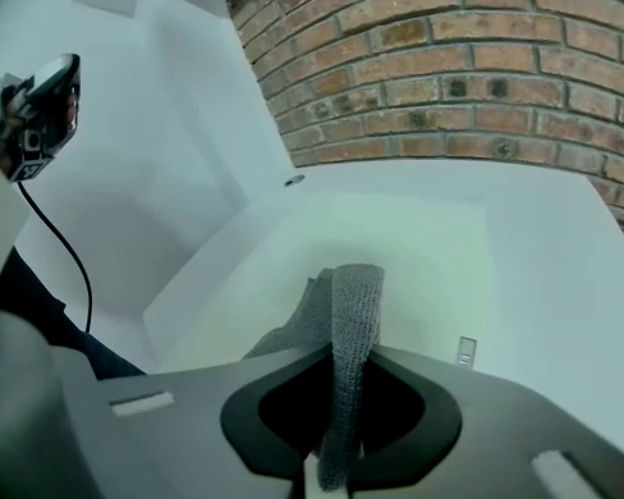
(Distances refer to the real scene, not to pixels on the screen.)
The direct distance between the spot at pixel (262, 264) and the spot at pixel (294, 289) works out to 9.5 centimeters.
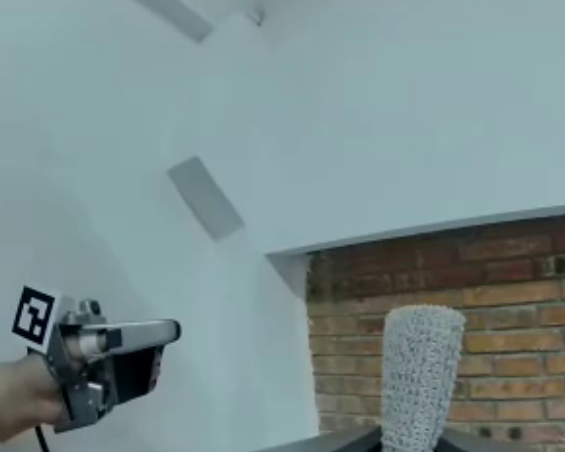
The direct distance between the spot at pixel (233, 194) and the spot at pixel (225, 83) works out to 35.6 centimeters.
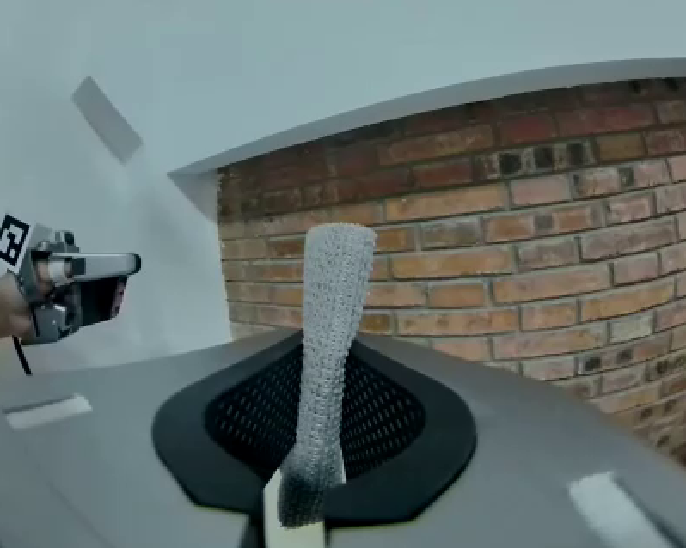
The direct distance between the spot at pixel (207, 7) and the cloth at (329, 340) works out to 85.1 centimeters.
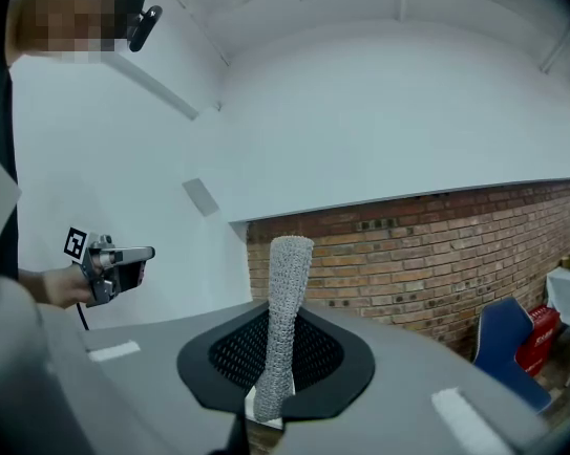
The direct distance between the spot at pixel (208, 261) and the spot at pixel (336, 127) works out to 99.6 centimeters.
